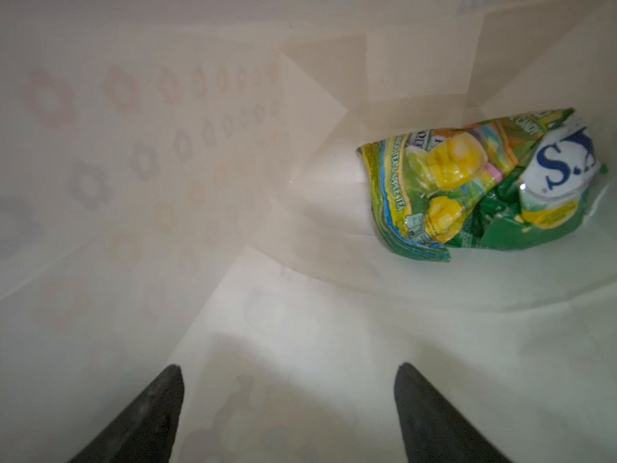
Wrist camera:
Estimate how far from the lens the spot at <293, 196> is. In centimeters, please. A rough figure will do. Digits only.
26
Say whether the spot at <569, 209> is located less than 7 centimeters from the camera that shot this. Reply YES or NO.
NO
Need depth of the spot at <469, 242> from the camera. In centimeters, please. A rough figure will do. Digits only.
18
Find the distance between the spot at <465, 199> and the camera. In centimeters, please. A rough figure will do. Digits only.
17
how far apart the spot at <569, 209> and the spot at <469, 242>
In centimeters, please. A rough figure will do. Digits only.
5
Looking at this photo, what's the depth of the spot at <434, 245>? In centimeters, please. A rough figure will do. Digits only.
18
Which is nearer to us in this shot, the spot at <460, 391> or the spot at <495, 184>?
spot at <460, 391>
